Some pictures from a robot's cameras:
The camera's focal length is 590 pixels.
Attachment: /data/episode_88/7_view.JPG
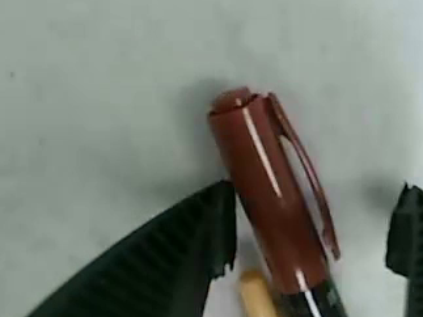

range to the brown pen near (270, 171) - 11.8 centimeters
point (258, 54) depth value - 12.9 centimeters
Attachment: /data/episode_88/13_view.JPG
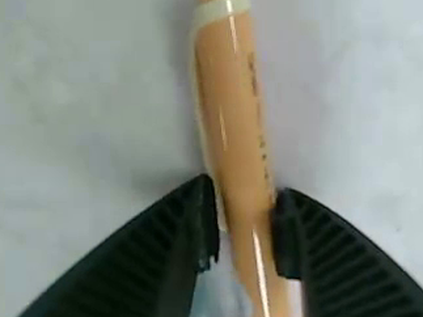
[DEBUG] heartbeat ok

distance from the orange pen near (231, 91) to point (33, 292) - 6.4 centimeters
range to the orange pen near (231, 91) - 11.0 centimeters
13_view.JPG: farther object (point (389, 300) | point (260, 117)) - Point (260, 117)
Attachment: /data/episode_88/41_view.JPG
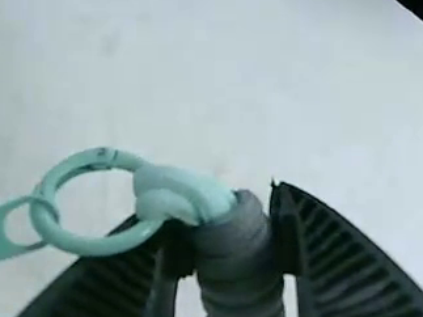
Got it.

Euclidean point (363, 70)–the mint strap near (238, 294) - 29.4 centimeters
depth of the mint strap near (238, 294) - 12.8 centimeters
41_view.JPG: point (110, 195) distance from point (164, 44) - 9.6 centimeters
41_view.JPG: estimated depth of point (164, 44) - 35.3 centimeters
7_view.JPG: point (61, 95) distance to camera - 13.4 centimeters
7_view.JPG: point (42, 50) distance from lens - 13.1 centimeters
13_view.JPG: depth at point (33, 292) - 13.6 centimeters
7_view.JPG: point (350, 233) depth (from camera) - 14.1 centimeters
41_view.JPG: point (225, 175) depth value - 34.4 centimeters
